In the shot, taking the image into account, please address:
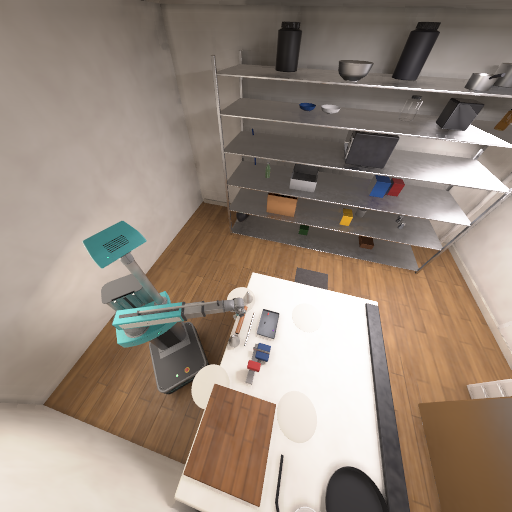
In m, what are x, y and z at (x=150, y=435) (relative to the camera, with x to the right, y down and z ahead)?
(-0.994, 1.692, 1.794)

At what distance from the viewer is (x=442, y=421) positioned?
5.555 ft

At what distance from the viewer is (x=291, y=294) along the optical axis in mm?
1800

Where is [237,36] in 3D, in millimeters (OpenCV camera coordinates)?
(-217, -2576, 2234)

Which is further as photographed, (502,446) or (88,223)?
(88,223)

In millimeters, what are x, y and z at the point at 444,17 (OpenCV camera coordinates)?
(1772, -2242, 1790)

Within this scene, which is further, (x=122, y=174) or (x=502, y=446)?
(x=122, y=174)

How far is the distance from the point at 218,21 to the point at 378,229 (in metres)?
3.32

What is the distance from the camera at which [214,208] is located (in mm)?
4071

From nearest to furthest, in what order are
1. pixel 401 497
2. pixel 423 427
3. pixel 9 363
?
pixel 401 497 → pixel 9 363 → pixel 423 427

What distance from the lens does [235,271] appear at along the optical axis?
3028 mm

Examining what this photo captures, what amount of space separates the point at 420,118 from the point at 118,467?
416.4 cm

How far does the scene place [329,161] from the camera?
7.621ft

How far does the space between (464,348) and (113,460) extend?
3.72 metres

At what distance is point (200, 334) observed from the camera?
2.40 meters

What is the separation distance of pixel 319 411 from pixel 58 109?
9.880 feet

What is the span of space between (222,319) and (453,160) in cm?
360.8

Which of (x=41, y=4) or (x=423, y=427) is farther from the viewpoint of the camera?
(x=423, y=427)

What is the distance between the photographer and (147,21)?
83.03 inches

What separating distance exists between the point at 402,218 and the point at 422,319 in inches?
58.43

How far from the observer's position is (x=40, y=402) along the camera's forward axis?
1892 millimetres

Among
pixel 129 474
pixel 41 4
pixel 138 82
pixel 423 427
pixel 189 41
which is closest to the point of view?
pixel 129 474

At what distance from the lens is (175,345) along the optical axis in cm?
204.7
